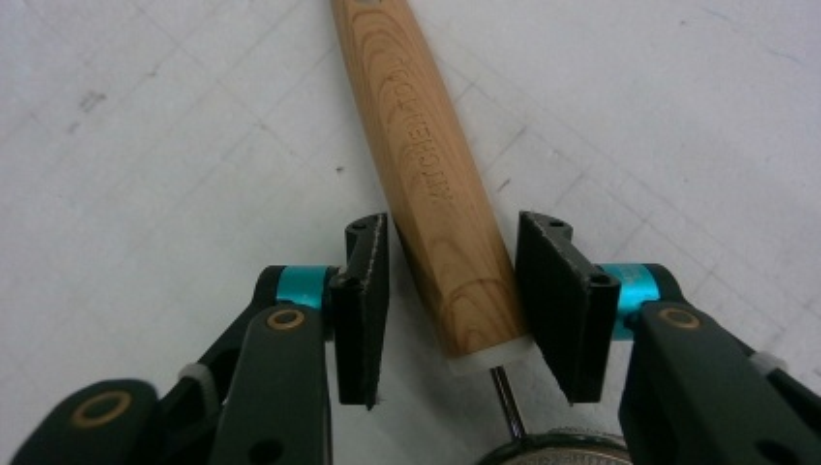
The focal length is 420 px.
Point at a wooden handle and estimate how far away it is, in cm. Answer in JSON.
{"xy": [428, 175], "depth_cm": 10.2}
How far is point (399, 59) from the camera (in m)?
0.11
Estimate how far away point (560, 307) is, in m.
0.07
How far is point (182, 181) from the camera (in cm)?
12.1
